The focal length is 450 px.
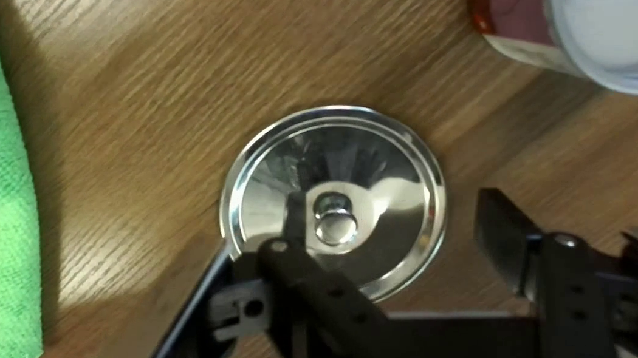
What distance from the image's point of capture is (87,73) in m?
0.167

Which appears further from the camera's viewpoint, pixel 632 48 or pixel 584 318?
pixel 632 48

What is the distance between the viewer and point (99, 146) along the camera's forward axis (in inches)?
7.05

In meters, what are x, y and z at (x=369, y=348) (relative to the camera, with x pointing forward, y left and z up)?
(0.080, -0.009, -0.030)

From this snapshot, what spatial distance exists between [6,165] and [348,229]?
5.08 inches

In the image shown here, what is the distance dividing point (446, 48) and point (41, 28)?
0.149 m

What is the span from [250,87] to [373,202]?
0.069m

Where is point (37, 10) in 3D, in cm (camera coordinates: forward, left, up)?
(15.8, 10.0, 6.0)

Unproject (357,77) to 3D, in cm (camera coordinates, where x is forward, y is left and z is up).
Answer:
(17.1, -1.5, 3.9)

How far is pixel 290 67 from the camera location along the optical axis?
0.554 ft

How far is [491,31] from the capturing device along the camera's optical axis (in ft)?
0.505

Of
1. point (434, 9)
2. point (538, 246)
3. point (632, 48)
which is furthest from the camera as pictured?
point (434, 9)

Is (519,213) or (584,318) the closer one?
(584,318)

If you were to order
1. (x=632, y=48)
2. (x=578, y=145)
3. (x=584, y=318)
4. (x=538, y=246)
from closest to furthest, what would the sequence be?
(x=584, y=318) < (x=632, y=48) < (x=538, y=246) < (x=578, y=145)

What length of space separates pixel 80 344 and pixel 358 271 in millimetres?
141

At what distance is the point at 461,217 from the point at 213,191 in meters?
0.109

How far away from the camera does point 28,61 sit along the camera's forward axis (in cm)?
16.5

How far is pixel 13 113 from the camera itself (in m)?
0.164

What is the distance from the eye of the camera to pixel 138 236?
0.644ft

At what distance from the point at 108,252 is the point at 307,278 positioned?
132 mm

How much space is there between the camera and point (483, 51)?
0.554ft

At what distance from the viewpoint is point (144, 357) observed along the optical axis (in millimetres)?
85
